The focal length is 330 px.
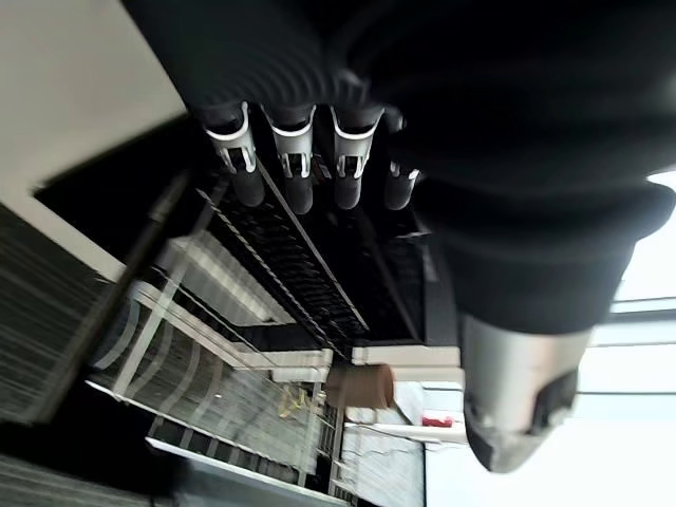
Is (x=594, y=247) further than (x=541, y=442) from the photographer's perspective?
No

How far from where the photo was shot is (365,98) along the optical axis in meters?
0.065

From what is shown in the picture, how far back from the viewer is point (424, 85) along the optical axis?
50 millimetres

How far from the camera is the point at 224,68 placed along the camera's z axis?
6.4cm

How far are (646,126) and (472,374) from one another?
0.122 meters

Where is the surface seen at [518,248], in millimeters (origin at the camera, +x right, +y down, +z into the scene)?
(30, -4, 56)

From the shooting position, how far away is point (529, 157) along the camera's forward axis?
0.153ft

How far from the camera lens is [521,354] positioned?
0.376 ft

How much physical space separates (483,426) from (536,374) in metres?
0.066

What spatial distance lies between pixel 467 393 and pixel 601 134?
0.146 m

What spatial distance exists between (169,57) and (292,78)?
0.079 feet

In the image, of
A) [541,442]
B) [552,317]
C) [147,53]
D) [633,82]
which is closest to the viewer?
[633,82]

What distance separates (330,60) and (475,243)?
42 mm

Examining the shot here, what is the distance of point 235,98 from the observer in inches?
2.82

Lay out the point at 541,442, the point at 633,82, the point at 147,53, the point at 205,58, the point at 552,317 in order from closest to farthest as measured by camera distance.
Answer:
the point at 633,82
the point at 205,58
the point at 552,317
the point at 541,442
the point at 147,53

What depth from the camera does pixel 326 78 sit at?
0.061m

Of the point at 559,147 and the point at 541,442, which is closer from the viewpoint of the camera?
the point at 559,147

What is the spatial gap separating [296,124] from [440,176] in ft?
0.244

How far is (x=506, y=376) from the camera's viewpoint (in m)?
0.129

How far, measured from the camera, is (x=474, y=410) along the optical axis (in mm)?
167

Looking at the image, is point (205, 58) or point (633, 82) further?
point (205, 58)

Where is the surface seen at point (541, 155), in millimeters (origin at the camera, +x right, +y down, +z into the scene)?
(28, -17, 47)

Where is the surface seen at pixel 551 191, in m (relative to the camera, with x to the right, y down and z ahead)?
(0.031, -0.012, 0.049)
